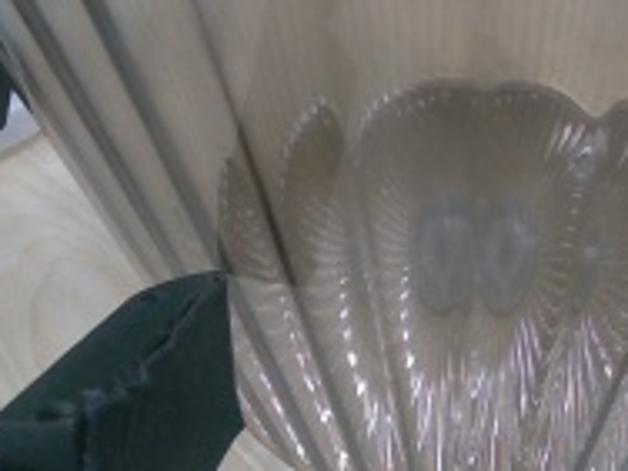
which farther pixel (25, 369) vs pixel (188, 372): pixel (25, 369)
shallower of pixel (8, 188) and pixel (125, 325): pixel (125, 325)
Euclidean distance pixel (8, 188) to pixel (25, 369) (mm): 76
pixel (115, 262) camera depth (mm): 234
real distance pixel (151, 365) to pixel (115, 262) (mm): 164
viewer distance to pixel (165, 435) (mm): 78
